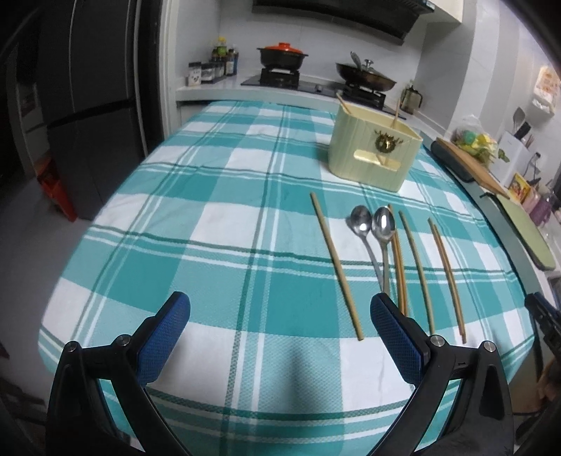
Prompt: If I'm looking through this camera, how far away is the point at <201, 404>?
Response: 4.9 in from the camera.

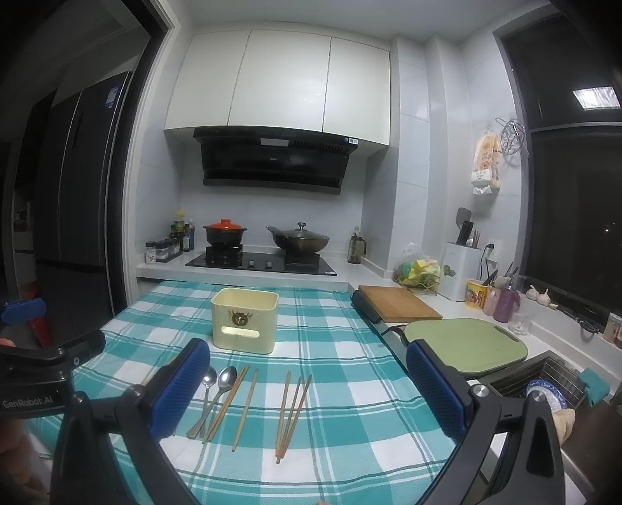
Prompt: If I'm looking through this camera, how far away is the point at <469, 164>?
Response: 35.6 in from the camera.

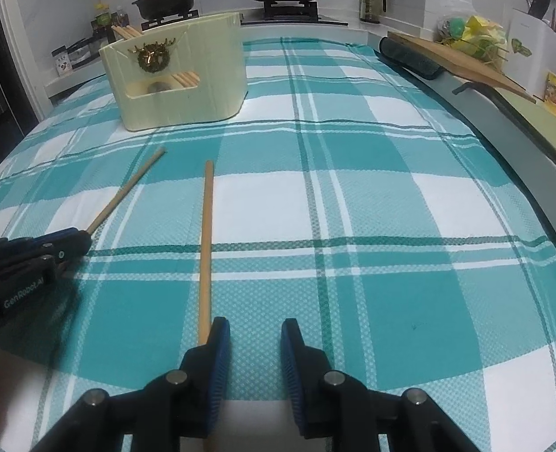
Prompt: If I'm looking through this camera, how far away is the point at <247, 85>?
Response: 13.9 in from the camera.

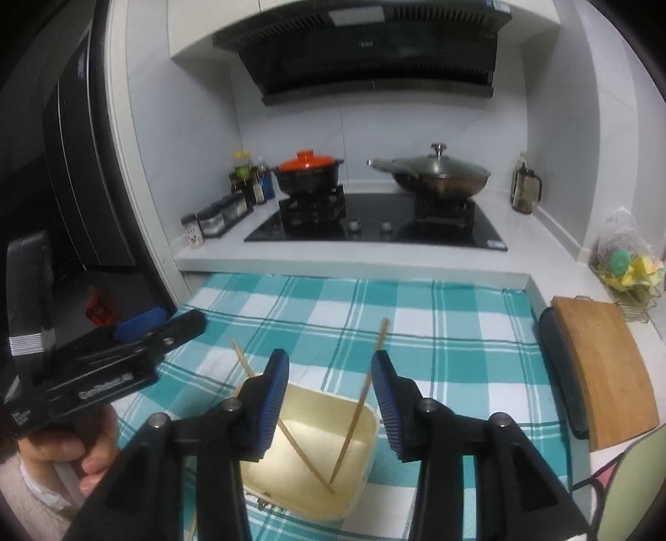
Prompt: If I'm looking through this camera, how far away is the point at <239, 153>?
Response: 36.7 in from the camera.

